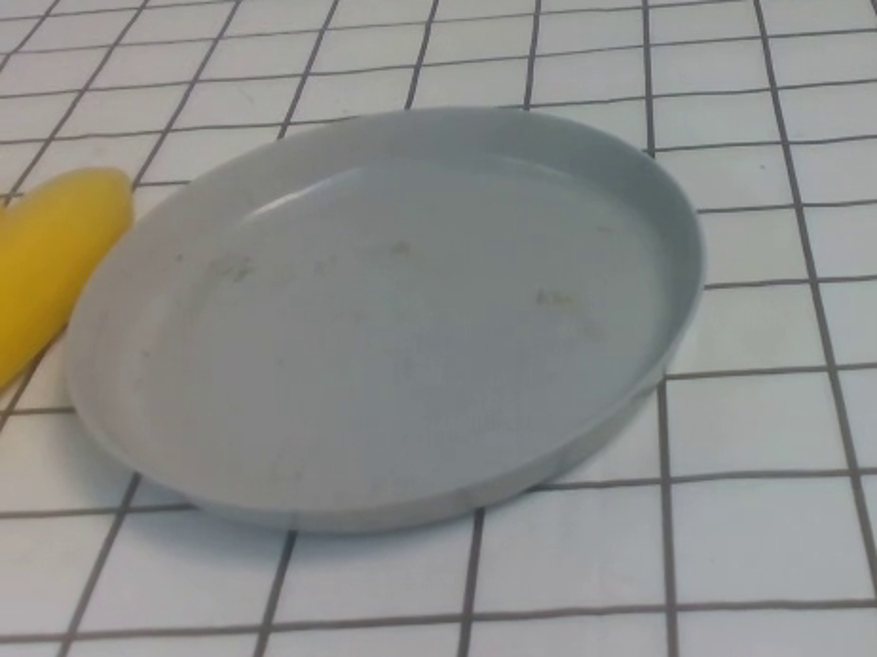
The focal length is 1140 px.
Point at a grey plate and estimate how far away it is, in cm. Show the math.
Position in the image: (380, 314)
Edge pixels: (66, 362), (702, 282)
Span in pixels = sqrt((702 - 66)**2 + (362 - 282)**2) = 641 px
Real span ~ 17.6 cm
Depth = focal length * real span / span in pixels = 1140 * 17.6 / 641 = 31.3 cm
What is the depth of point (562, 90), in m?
0.434
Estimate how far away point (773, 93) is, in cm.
42.0
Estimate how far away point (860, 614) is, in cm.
25.2
